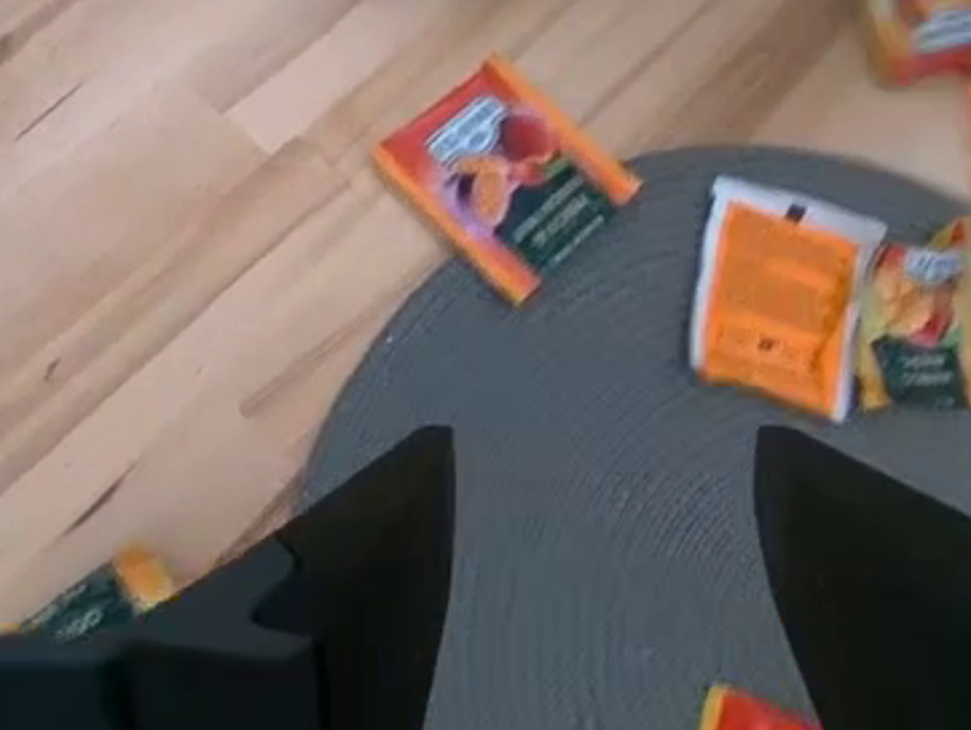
What's the left-right separation from the fingertips to the yellow mango packet at 926,369, in centimetres? Just the number. Positive means right.
13.8
Quick check: fingertips to the yellow mango packet at 926,369, along the approach axis, how far, in centimetres? Just the number.
20.3
